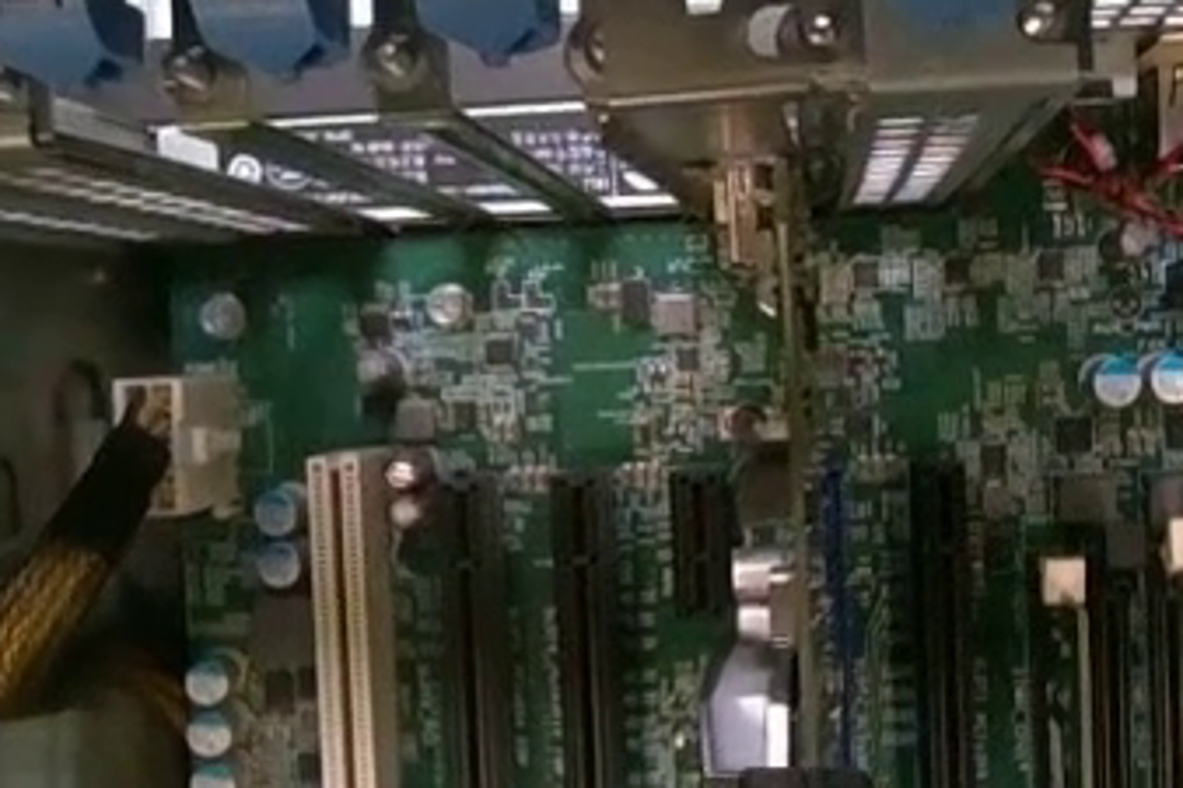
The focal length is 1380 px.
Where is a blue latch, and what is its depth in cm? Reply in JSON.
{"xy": [271, 8], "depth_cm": 12.1}
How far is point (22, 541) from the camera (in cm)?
20.5
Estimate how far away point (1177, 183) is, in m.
0.231
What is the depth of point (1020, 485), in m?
0.237
